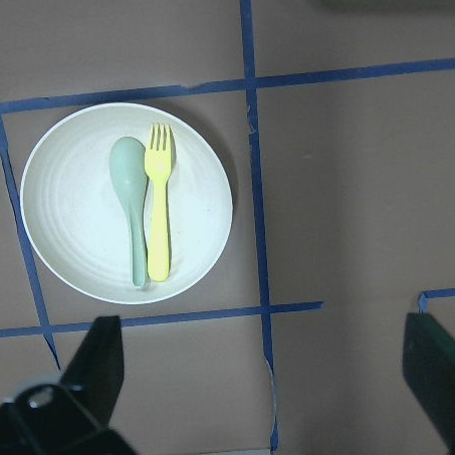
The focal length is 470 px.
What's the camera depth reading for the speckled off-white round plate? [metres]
0.463 m.
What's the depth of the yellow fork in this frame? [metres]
0.431 m.
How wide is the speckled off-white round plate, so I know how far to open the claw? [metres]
0.197 m.
